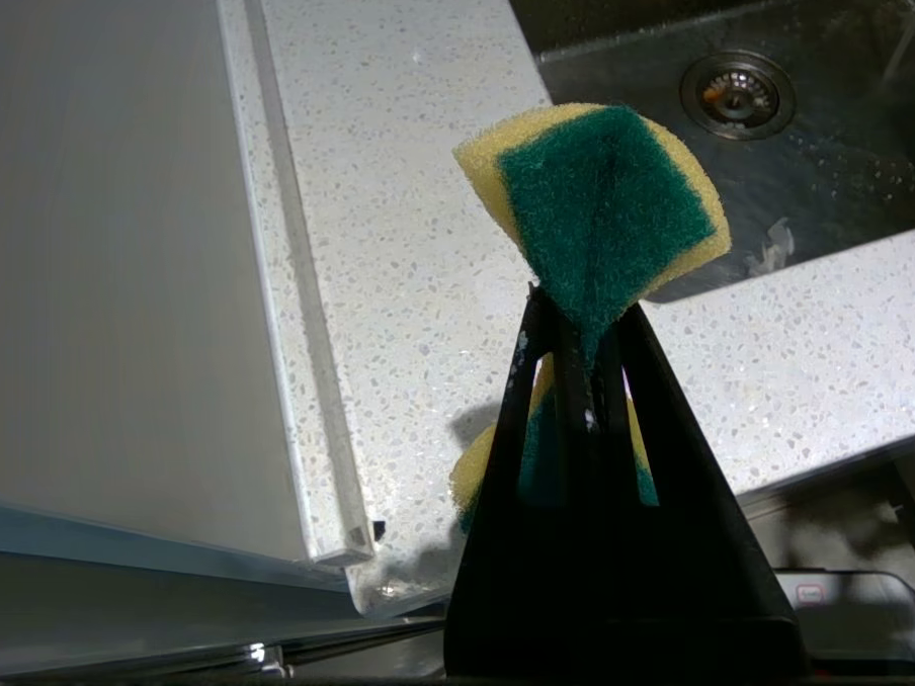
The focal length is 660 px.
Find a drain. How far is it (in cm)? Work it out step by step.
Location: (737, 90)
Opposite edges: (680, 95), (794, 95)
Size in the image = 794 - 680 = 114 px
Physical size ≈ 11.2 cm
Distance = focal length * physical size / size in the image = 660 * 11.2 / 114 = 64.8 cm
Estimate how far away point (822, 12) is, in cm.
69.4
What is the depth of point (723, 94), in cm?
65.3
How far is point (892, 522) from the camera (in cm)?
89.0
